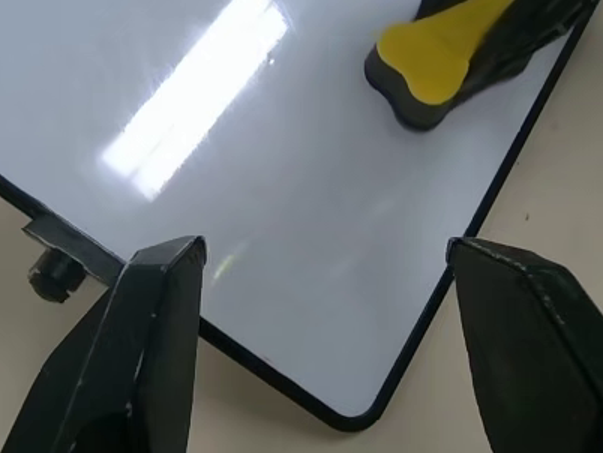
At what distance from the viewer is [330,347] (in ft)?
0.616

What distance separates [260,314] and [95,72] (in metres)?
0.089

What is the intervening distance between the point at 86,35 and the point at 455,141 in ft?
0.429

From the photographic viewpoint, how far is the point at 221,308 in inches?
7.04

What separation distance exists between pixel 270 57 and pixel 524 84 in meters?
0.102

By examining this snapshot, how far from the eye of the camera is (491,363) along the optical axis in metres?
0.088

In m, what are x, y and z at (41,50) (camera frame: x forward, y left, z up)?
(0.169, 0.077, 0.052)

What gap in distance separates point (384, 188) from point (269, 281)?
0.171 feet

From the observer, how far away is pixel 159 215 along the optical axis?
0.175 m

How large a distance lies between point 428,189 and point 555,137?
62 millimetres

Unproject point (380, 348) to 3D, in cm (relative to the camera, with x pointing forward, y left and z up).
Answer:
(19.2, -2.5, -3.9)

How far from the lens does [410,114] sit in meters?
0.207

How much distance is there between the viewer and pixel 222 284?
0.180 meters

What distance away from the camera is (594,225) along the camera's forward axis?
21.1 centimetres

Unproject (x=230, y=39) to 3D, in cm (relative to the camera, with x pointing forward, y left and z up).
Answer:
(19.4, 2.4, 6.2)

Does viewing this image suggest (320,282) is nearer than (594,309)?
No

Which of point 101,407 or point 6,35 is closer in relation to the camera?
point 101,407

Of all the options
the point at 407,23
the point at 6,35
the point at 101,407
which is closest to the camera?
the point at 101,407

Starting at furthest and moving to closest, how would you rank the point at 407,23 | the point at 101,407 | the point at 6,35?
the point at 407,23 → the point at 6,35 → the point at 101,407

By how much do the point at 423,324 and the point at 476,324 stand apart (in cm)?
10.3

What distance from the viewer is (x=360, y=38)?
0.212 meters

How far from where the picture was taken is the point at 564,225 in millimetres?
213

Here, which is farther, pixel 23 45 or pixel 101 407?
pixel 23 45
